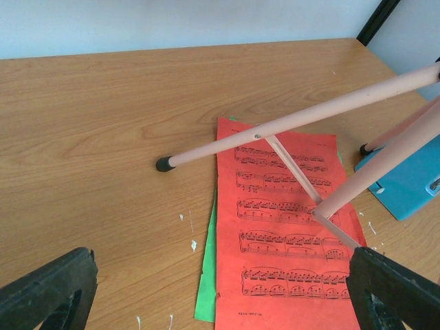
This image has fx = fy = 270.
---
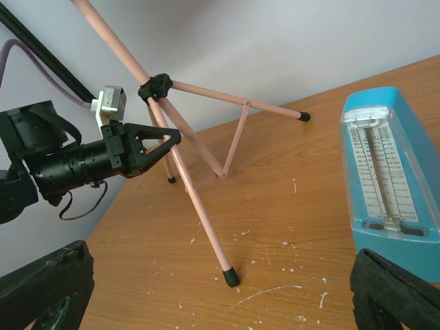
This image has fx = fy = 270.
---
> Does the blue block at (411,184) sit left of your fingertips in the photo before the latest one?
No
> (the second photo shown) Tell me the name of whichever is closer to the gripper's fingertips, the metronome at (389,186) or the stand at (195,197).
The metronome
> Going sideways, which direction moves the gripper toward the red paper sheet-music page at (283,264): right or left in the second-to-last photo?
Right
